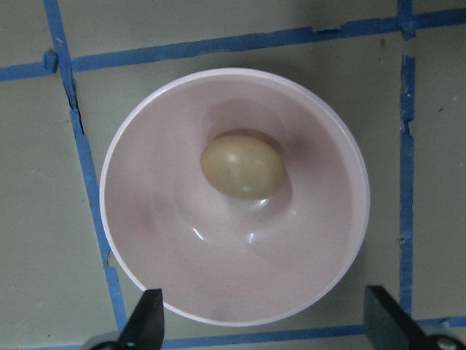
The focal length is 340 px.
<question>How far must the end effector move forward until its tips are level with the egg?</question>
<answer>2.1 inches</answer>
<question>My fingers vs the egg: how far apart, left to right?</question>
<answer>0.3 inches left</answer>
